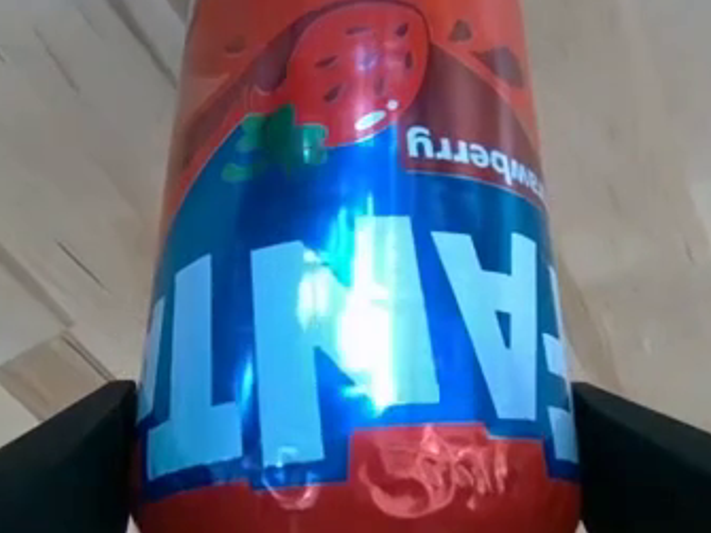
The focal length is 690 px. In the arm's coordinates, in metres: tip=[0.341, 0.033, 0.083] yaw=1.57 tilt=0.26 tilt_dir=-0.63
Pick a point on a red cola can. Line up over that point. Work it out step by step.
Red cola can: at (355, 470)
Where the gripper would land: (365, 409)
Error right in the picture: about 0.000 m
Error up in the picture: about 0.017 m (measured parallel to the ground, though from here the point appears below the landing spot)
Picture right, in the arm's axes = (cos(yaw), sin(yaw)) = (cos(1.57), sin(1.57)) = (0.001, 1.000)
Picture up, in the arm's axes = (-sin(yaw), cos(yaw)) = (-1.000, 0.001)
Move = error right * picture right + error up * picture up = 0.000 * (0.001, 1.000) + 0.017 * (-1.000, 0.001) = (-0.017, 0.000) m
New position = tip + move = (0.341, 0.033) + (-0.017, 0.000) = (0.324, 0.033) m
Length of the move = sqrt((-0.017)^2 + 0.000^2) = 0.017 m
Lined up to begin with (within 0.02 m)? 0.017 < 0.02, so yes
